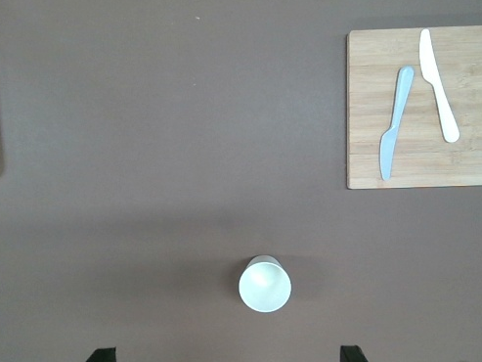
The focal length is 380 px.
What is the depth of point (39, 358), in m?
0.665
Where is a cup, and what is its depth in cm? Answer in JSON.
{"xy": [265, 286], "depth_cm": 57.8}
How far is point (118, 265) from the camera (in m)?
0.637
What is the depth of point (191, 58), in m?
0.584
